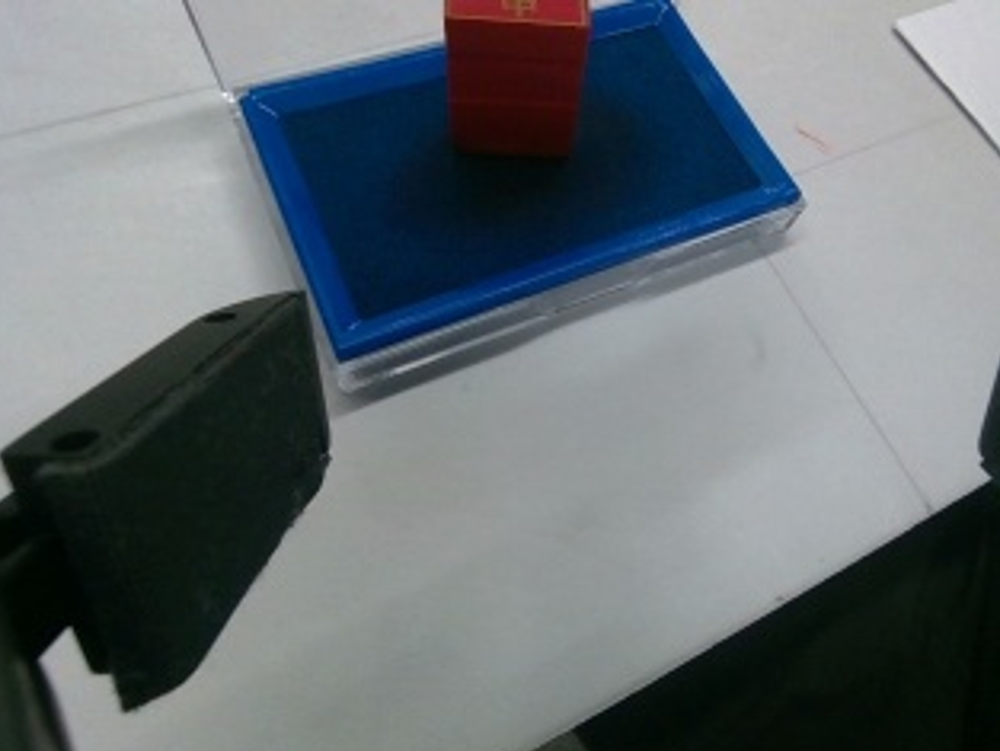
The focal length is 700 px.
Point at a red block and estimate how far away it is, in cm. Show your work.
Position in the image: (515, 39)
Endpoints: (448, 78), (583, 78)
Apparent size = 583 - 448 = 135 px
Real size ≈ 3.1 cm
Depth = focal length · real size / apparent size = 700 · 3.1 / 135 = 16.1 cm
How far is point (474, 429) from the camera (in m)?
0.17
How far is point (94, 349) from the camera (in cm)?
16.5
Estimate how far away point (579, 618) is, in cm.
15.9
